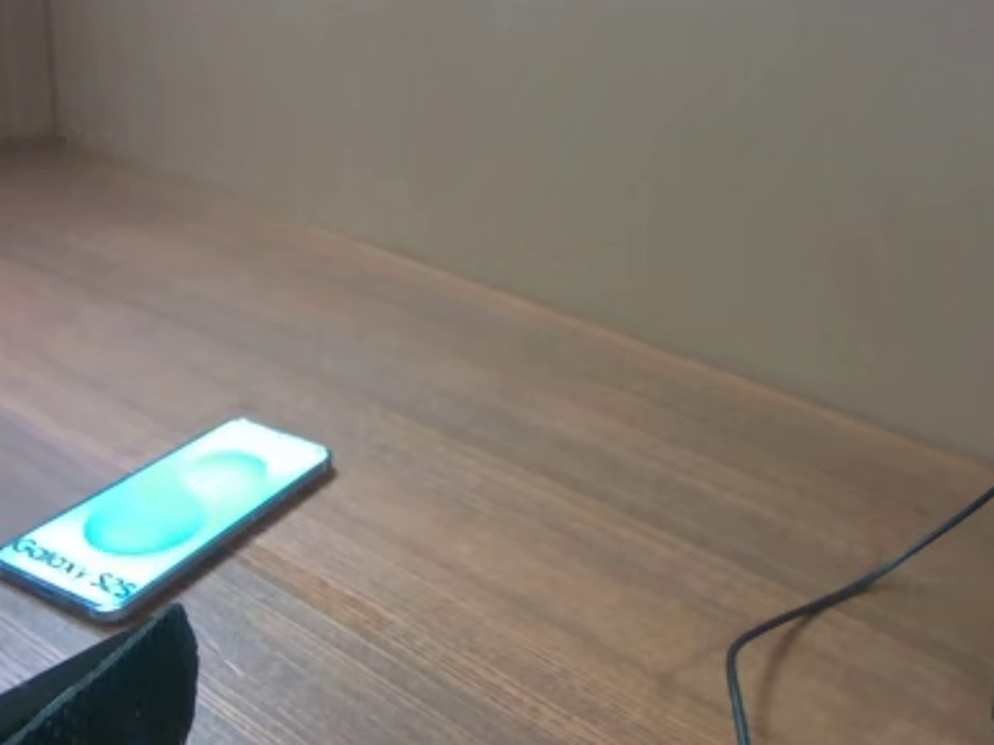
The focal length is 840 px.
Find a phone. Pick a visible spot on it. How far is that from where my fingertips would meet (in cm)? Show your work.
Where the fingertips would meet: at (596, 660), depth ≈ 9.5 cm
Phone: at (106, 553), depth ≈ 35.2 cm
Forward = object depth - fingertip depth = 35.2 - 9.5 = 25.7 cm
Right of the fingertips ≈ -20.9 cm
Down from the fingertips ≈ 5.0 cm
Straight-line distance = √(forward² + right² + down²) = √(25.7² + (-20.9)² + 5.0²) = 33.5 cm
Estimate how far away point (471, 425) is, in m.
0.516
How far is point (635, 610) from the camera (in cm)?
38.8
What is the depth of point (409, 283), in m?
0.712
